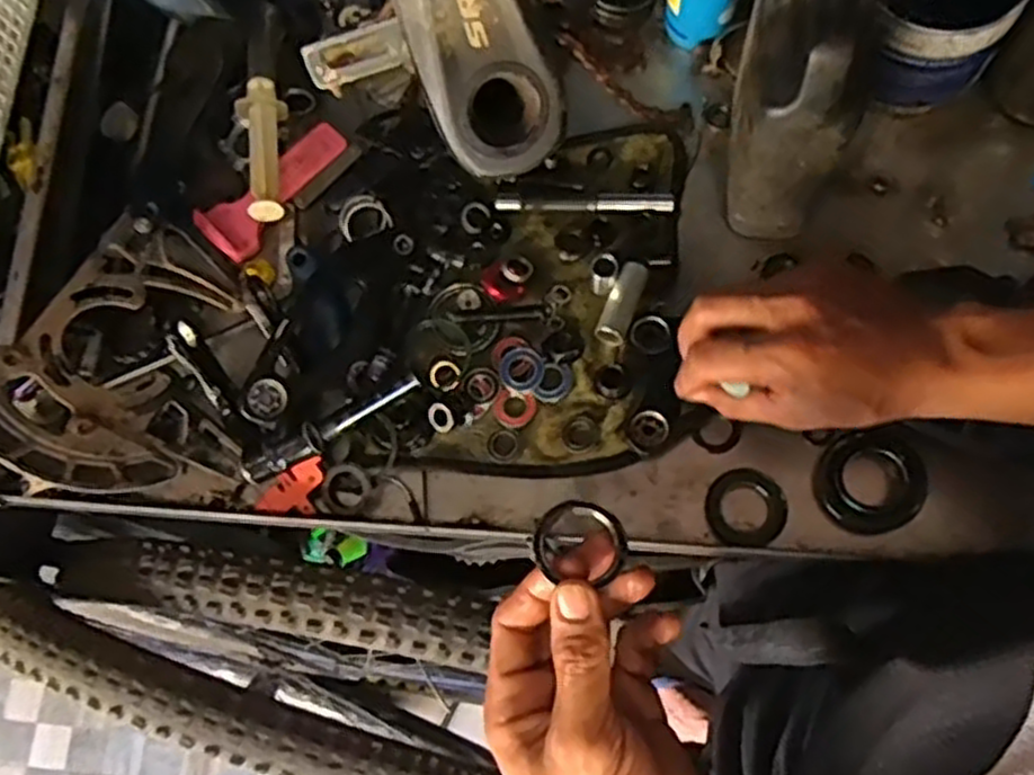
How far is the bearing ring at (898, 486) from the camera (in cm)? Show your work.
Edges: (811, 482), (928, 482)
Actual size across the view ≈ 7.0 cm
Size in pixels = 928 - 811 = 117 px
Focal length ≈ 820 px
Distance = focal length × actual size / size in pixels = 820 × 7.0 / 117 = 49.1 cm
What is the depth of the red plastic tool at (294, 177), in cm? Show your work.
Edges: (208, 240), (347, 142)
Actual size across the view ≈ 12.2 cm
Size in pixels = √((347 - 208)² + (240 - 142)²) = 170 px
Distance = focal length × actual size / size in pixels = 820 × 12.2 / 170 = 58.8 cm
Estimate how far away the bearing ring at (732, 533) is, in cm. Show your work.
Edges: (704, 509), (788, 509)
Actual size across the view ≈ 5.2 cm
Size in pixels = 788 - 704 = 84 px
Distance = focal length × actual size / size in pixels = 820 × 5.2 / 84 = 50.8 cm
